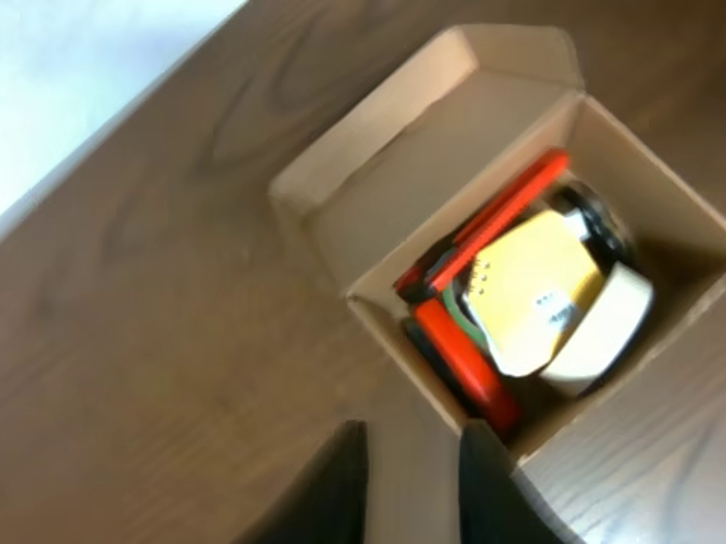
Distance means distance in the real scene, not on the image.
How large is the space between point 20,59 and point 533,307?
0.505 metres

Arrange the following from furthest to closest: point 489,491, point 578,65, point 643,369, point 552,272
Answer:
point 578,65, point 643,369, point 552,272, point 489,491

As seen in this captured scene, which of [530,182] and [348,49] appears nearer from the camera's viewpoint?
[530,182]

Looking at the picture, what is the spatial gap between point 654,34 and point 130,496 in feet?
1.993

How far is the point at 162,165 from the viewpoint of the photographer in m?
0.504

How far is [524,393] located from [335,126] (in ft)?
0.964

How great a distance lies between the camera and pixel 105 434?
0.441 metres

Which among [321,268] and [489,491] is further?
[321,268]

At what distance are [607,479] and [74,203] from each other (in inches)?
21.32

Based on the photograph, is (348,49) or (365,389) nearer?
(365,389)

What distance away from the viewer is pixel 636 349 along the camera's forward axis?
0.293 metres

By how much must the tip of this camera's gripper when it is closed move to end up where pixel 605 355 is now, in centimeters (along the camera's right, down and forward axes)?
(12.8, 1.4, 16.9)

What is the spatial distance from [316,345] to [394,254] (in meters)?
0.130

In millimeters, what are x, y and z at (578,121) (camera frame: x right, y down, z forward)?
(146, -102, 318)

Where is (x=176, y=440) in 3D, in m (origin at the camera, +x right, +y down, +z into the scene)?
(-0.154, 0.140, 0.424)

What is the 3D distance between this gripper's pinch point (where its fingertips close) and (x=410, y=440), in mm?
302

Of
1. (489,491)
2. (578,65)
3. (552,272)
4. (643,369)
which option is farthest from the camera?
(578,65)

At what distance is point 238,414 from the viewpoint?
0.417 meters

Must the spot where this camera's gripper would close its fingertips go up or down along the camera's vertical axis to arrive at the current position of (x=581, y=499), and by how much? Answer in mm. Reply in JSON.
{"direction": "down", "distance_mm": 132}

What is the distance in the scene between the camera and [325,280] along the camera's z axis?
0.431m

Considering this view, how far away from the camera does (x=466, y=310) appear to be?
1.113 ft

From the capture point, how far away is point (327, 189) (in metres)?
0.452

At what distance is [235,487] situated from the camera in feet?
1.320

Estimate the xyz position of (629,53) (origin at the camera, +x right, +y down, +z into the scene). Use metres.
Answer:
(0.243, -0.199, 0.421)

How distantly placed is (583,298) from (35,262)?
0.502m

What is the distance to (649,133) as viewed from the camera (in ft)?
1.306

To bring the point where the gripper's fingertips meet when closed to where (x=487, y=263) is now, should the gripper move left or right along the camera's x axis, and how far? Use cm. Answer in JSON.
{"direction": "right", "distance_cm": 7.1}
